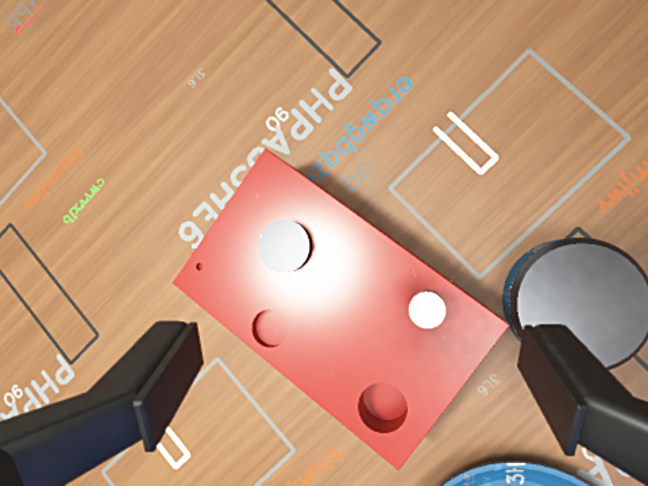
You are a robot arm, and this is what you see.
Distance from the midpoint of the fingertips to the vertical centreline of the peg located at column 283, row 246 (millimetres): 77
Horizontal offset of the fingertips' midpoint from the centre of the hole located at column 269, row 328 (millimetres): 86
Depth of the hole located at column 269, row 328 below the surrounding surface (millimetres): 7
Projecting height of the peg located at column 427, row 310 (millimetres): 26
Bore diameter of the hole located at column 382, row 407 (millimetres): 30
